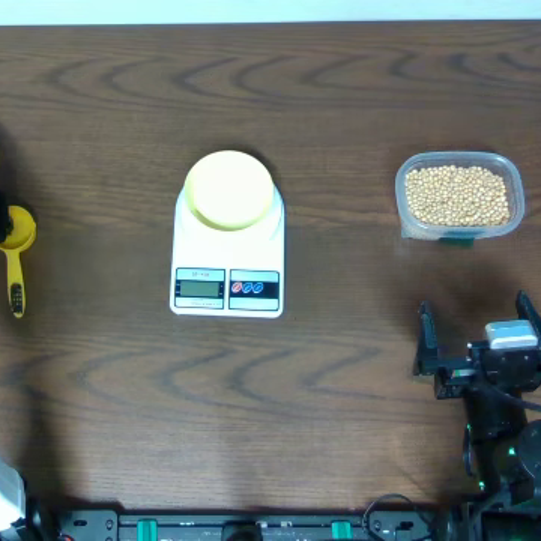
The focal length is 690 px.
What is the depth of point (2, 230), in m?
0.873
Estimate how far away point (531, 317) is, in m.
0.708
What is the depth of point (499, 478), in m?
0.650
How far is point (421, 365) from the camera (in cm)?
70.1
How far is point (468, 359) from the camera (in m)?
0.691
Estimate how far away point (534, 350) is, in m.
0.713
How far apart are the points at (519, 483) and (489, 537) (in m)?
0.062
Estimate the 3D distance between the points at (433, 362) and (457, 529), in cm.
16.9
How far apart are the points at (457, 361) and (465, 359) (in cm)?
0.7
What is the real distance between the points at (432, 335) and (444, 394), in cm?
6.6
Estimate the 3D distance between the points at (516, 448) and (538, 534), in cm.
10.0
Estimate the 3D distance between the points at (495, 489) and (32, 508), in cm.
46.0
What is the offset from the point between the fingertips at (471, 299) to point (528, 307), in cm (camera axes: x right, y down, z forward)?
4.7, 0.7, -3.2
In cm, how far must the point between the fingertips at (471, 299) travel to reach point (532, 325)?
6.8
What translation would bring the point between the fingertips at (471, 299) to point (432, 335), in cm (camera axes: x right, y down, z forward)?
-5.4, 3.6, -3.2
